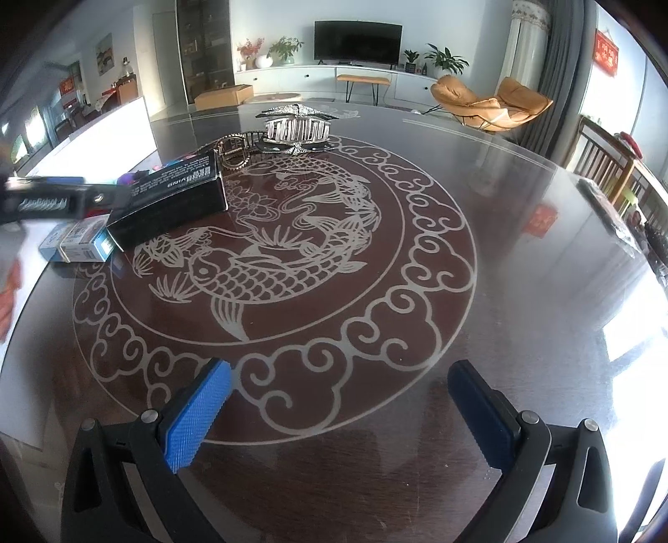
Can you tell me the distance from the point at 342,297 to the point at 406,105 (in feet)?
8.733

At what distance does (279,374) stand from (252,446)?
1.49 inches

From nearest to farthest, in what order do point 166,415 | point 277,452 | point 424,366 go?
point 166,415
point 277,452
point 424,366

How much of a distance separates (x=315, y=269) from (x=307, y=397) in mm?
76

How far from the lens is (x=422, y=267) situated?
160 millimetres

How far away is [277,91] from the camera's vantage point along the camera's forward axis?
2148mm

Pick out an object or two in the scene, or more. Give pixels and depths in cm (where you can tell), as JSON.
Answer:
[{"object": "black box", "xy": [171, 201], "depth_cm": 15.6}, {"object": "dark round table", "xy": [522, 293], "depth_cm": 15.1}, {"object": "silver hair clip", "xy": [297, 128], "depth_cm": 22.0}, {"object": "buckle chain", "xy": [234, 146]}]

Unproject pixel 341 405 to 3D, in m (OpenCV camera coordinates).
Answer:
(0.002, 0.054, 0.109)

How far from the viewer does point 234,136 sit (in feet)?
0.709

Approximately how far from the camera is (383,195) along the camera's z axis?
20.6 cm

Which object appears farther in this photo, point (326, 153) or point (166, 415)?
point (326, 153)

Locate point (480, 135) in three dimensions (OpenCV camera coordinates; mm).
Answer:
(262, -278, 359)

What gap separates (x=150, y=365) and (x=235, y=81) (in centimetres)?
327.8

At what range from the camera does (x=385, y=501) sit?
0.269 ft

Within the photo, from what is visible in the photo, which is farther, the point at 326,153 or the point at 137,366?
the point at 326,153

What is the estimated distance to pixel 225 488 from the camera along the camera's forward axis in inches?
3.19

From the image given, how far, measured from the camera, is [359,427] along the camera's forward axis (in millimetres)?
103

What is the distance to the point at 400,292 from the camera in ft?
0.485
